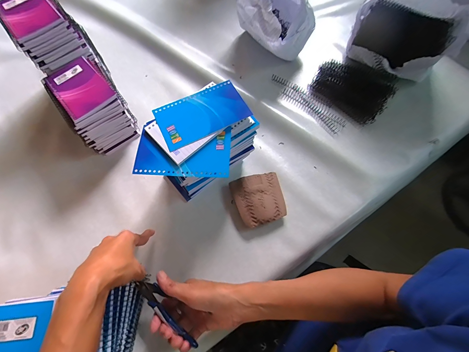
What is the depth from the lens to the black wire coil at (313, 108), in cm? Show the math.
Opposite edges: (271, 78), (341, 129)
Actual size across the line of sight ≈ 19.0 cm
Size in pixels = √((341 - 271)² + (129 - 78)²) = 87 px
Focal length ≈ 230 px
Distance from the camera = focal length × actual size / size in pixels = 230 × 19.0 / 87 = 50.2 cm
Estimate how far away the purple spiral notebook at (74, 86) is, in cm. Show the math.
Opposite edges: (62, 66), (98, 111)
Actual size across the line of sight ≈ 10.1 cm
Size in pixels = √((98 - 62)² + (111 - 66)²) = 58 px
Distance from the camera = focal length × actual size / size in pixels = 230 × 10.1 / 58 = 40.1 cm
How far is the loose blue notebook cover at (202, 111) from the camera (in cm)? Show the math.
Opposite edges: (160, 131), (241, 96)
Actual size across the line of sight ≈ 13.0 cm
Size in pixels = √((241 - 160)² + (131 - 96)²) = 88 px
Distance from the camera = focal length × actual size / size in pixels = 230 × 13.0 / 88 = 34.0 cm
